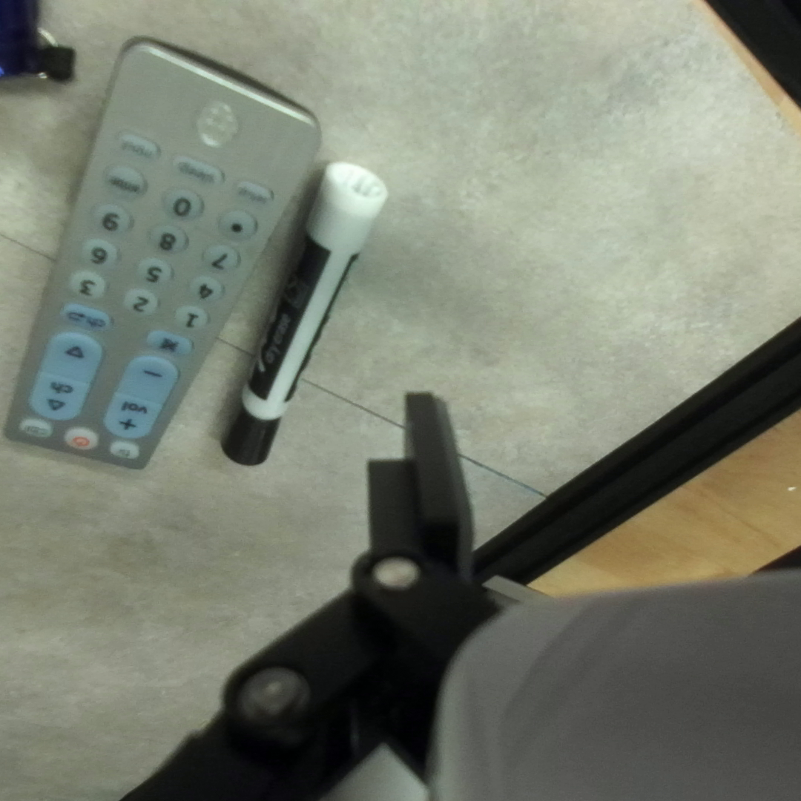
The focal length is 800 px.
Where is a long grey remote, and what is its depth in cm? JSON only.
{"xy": [204, 145], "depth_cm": 18.9}
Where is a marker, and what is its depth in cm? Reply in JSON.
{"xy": [352, 193], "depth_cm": 21.6}
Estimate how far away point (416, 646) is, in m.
0.095
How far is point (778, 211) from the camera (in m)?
0.253
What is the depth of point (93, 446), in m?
0.274
